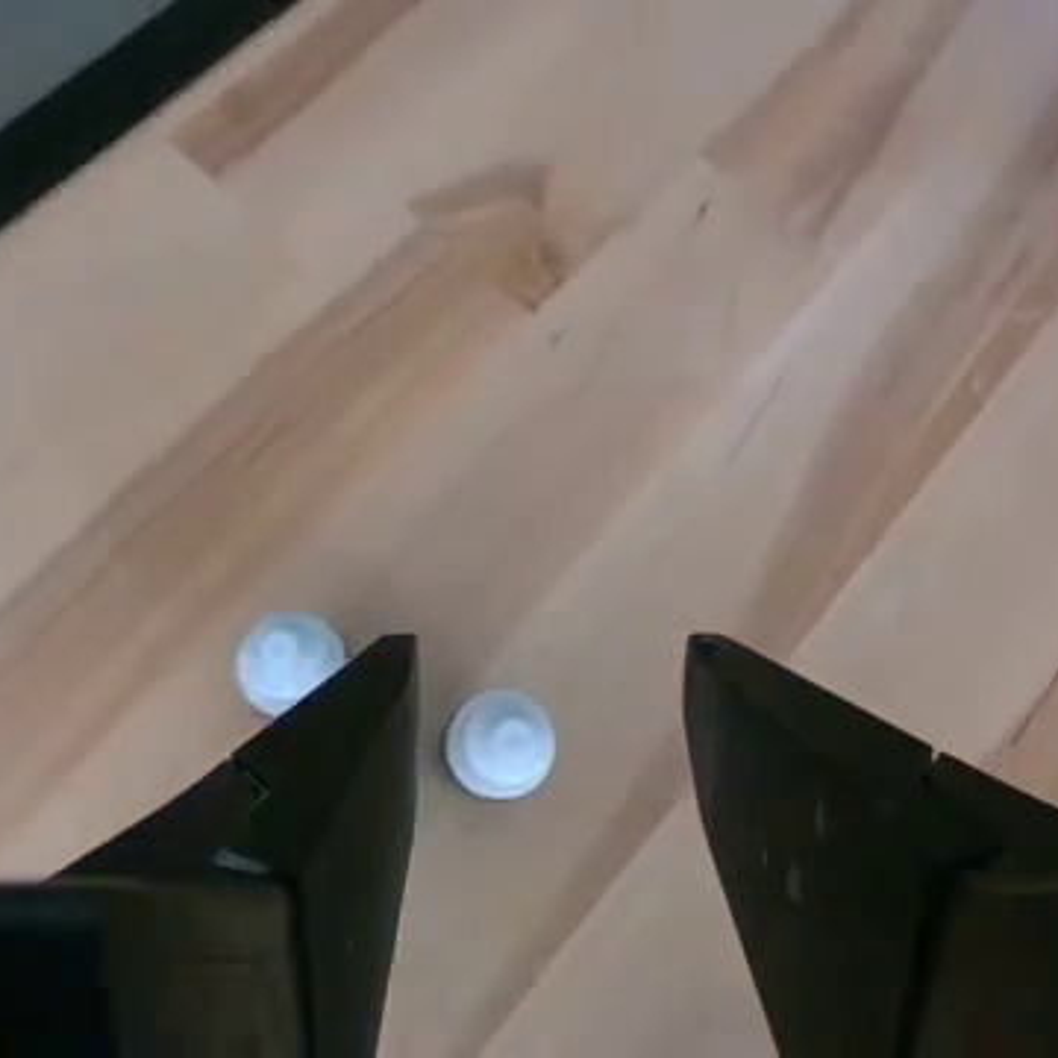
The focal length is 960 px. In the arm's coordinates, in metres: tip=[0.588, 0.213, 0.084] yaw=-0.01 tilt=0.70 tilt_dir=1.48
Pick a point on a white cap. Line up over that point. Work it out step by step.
White cap: pixel (501, 736)
Going straight down, the gripper lands at: (531, 733)
Offset right in the picture ~ -0.004 m
Offset up in the picture ~ 0.000 m
Picture right, in the arm's axes = (cos(yaw), sin(yaw)) = (cos(-0.01), sin(-0.01)) = (1.000, -0.010)
Picture up, in the arm's axes = (-sin(yaw), cos(yaw)) = (0.010, 1.000)
Move = offset right * picture right + offset up * picture up = -0.004 * (1.000, -0.010) + 0.000 * (0.010, 1.000) = (-0.004, 0.000) m
Goal = tip + move = (0.588, 0.213) + (-0.004, 0.000) = (0.584, 0.213) m
Length of the move = sqrt((-0.004)**2 + 0.000**2) = 0.004 m
Lined up to begin with (within 0.02 m)? 0.004 < 0.02, so yes
